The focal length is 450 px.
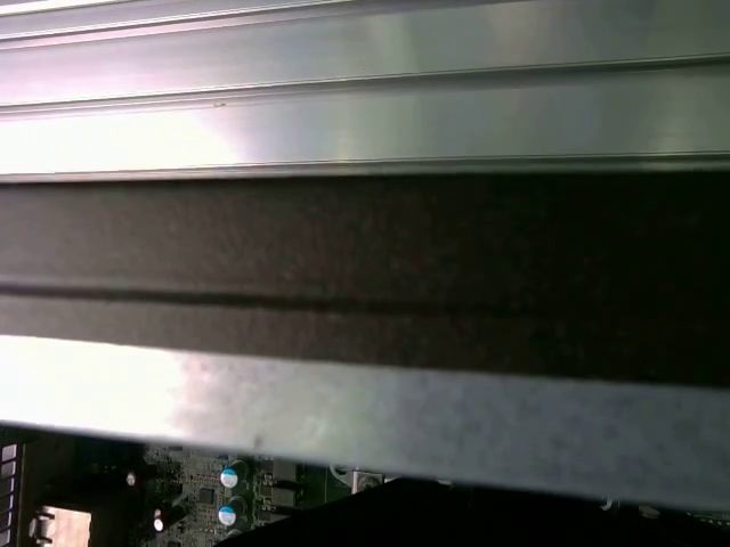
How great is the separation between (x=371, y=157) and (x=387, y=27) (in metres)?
0.061

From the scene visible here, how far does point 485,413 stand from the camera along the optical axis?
27 mm

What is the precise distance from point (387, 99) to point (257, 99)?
2.53 inches

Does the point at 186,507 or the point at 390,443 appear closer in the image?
the point at 390,443

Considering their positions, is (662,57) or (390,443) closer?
(390,443)

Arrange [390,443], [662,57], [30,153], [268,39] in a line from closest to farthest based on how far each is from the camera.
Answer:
[390,443]
[662,57]
[268,39]
[30,153]

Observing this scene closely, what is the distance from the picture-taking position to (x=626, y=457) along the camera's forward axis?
0.025 metres

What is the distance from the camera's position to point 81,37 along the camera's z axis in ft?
0.806

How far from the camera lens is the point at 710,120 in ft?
0.557

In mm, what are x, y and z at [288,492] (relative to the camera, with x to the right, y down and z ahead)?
(-29, 83, 176)

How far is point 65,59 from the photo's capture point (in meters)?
0.247

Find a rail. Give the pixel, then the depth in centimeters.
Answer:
(365, 103), 20.5 centimeters

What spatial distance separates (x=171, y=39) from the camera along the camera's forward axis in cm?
23.2

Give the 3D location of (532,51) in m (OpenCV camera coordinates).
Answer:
(0.071, -0.097, 0.188)

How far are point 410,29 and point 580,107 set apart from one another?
0.082 m

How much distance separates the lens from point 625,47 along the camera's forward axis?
0.587ft

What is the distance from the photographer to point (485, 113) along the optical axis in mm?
191

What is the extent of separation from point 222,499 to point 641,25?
258 mm

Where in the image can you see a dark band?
(365, 274)
